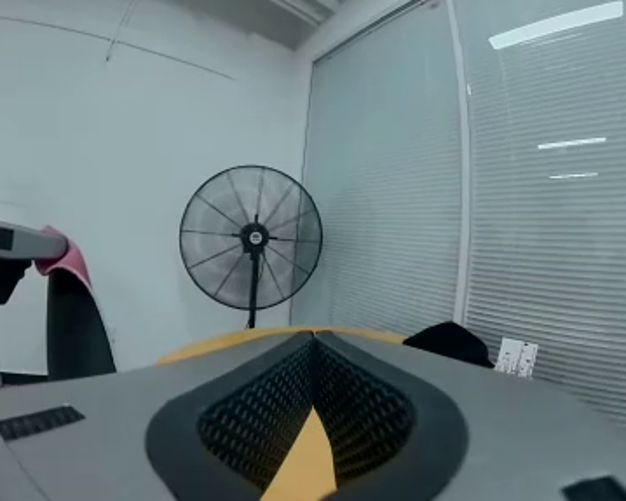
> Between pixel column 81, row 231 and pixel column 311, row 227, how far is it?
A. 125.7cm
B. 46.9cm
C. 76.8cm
A
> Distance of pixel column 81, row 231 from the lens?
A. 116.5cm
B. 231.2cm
A
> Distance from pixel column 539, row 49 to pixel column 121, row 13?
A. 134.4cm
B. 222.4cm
B
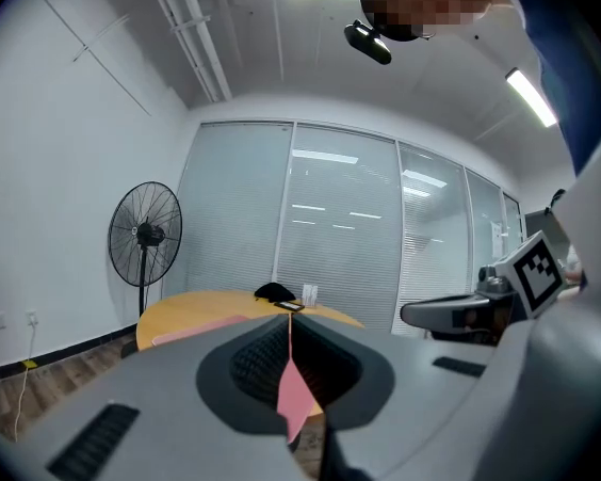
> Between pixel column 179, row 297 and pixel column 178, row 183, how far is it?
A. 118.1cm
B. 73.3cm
A
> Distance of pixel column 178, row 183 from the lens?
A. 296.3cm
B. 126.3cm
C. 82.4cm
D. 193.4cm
B
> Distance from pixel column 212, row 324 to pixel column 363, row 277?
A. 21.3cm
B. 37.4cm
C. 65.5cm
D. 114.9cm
D
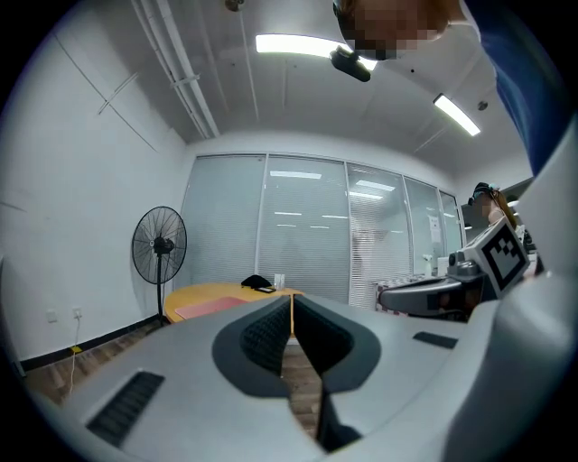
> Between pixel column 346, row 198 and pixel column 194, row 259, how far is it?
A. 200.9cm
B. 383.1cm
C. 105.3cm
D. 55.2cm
A
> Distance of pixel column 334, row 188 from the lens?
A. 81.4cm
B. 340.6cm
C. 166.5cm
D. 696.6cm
C
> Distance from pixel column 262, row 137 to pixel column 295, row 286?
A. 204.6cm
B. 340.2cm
A
